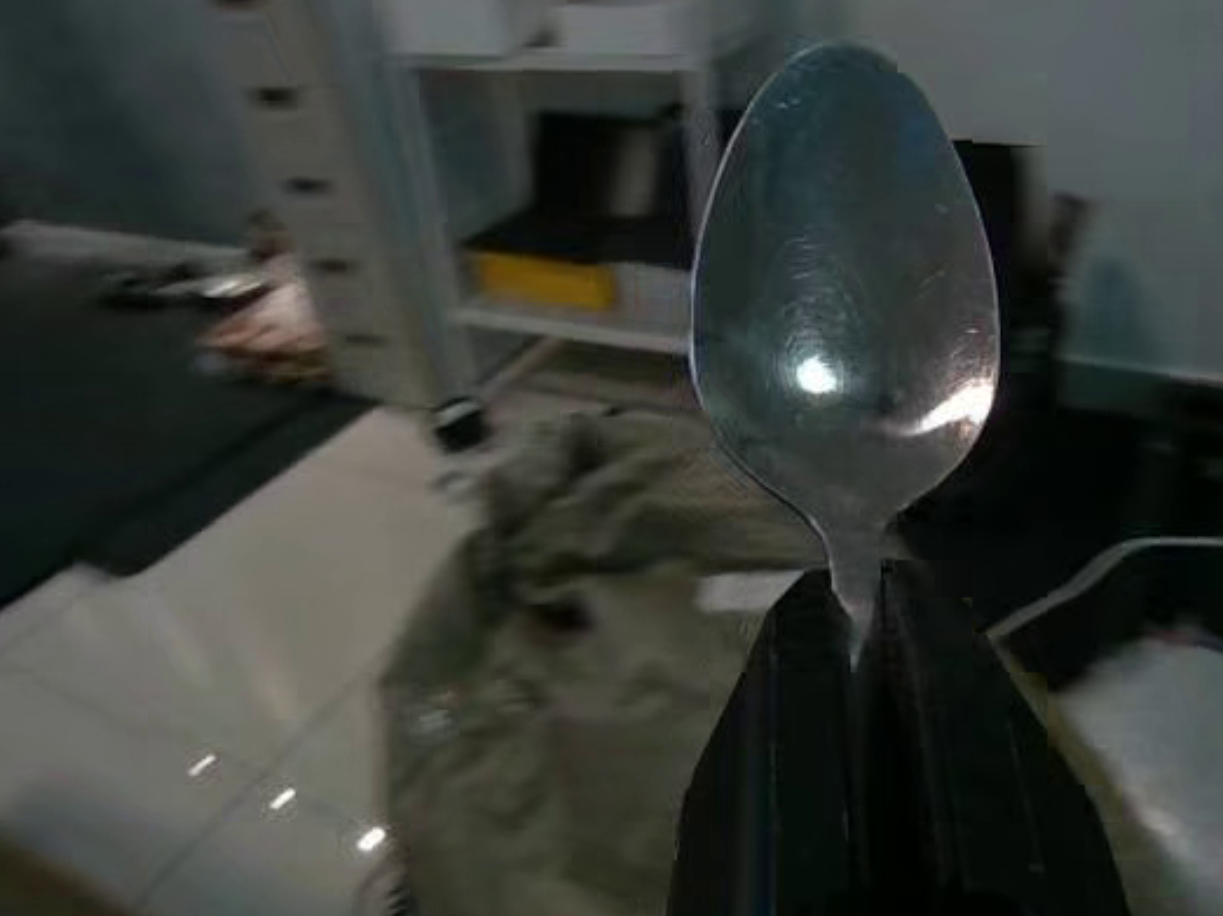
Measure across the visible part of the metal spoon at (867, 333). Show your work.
Real size ≈ 4.1 cm
Endpoints: (689, 333), (999, 333)
Size in the image = 999 - 689 = 310 px
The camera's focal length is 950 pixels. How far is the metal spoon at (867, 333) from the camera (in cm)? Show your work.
Distance = focal length × real size / size in the image = 950 × 4.1 / 310 = 12.6 cm
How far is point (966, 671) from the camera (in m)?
0.081
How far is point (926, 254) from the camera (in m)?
0.126
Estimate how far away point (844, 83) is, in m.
0.127
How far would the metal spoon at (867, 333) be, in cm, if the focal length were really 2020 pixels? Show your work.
Distance = focal length × real size / size in the image = 2020 × 4.1 / 310 = 26.7 cm
